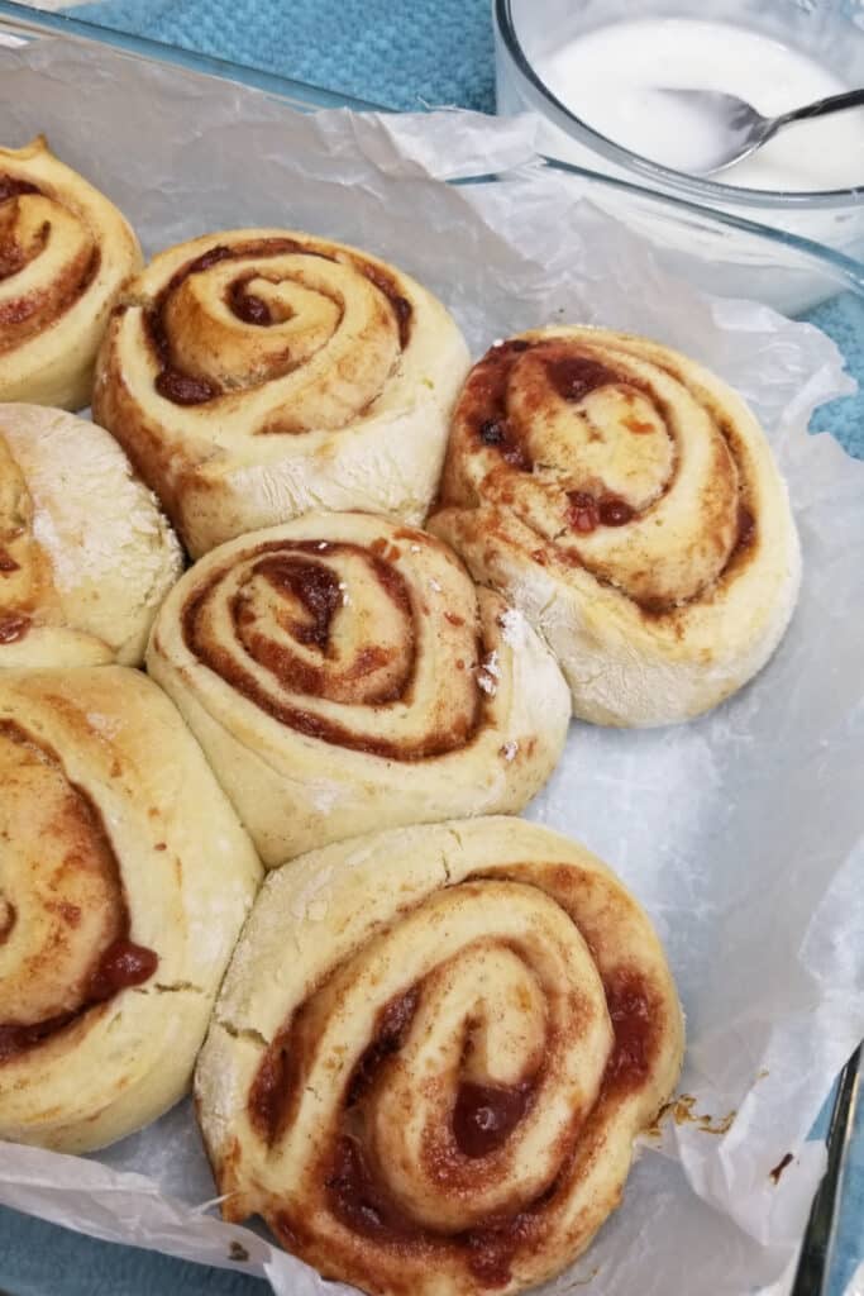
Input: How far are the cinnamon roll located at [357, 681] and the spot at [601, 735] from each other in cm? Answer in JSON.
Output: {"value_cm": 7.0}
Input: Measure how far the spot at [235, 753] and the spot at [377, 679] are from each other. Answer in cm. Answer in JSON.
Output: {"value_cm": 3.1}
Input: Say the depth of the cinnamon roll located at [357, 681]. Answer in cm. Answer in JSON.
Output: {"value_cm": 38.9}
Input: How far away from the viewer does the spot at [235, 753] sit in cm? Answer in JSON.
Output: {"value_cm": 38.6}
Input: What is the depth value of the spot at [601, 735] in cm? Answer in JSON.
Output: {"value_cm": 43.6}
